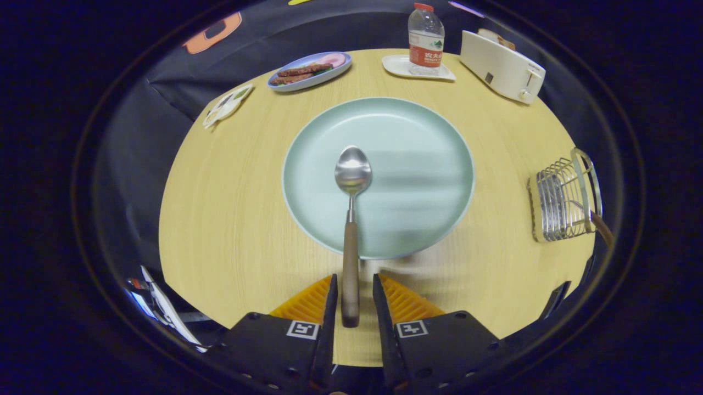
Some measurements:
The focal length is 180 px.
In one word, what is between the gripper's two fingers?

Spoon

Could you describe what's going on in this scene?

A gripper is reaching over a round, light wood table with a large plate and a piece of cutlery in the middle. Around the edge are a platter of food, a bottle on a small dish, a white toaster-like appliance and a wire basket. Dark fabric surrounds the table, and the wide-angle lens leaves black corners.

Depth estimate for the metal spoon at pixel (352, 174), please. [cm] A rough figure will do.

approximately 18 cm

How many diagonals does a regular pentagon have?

A regular pentagon has five diagonals.

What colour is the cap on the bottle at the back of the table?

The bottle's cap is red.

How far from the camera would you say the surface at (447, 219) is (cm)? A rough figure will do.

approximately 15 cm

